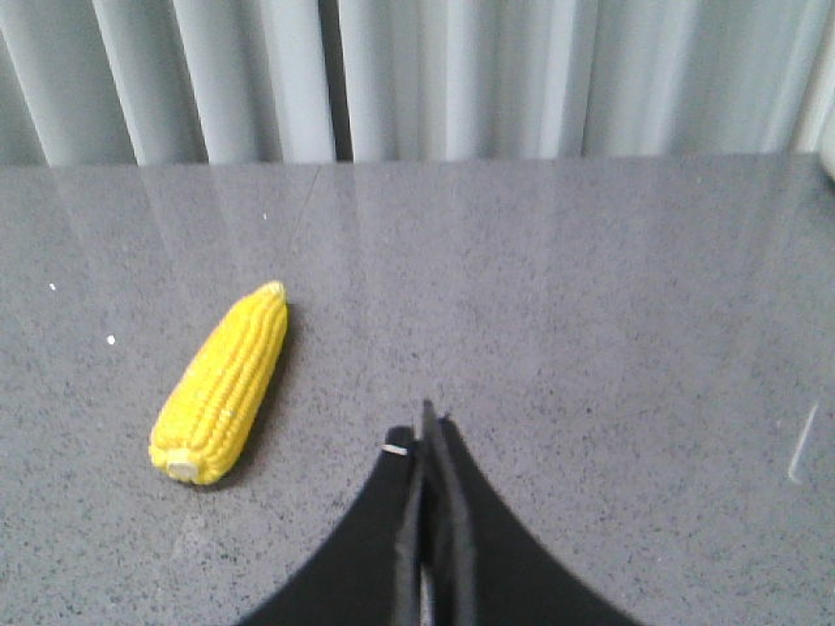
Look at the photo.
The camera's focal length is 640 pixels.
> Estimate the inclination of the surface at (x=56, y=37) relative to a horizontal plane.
about 88°
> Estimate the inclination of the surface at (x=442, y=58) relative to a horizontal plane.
about 88°
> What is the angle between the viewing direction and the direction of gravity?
about 54°
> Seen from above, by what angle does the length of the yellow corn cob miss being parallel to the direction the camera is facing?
about 11°
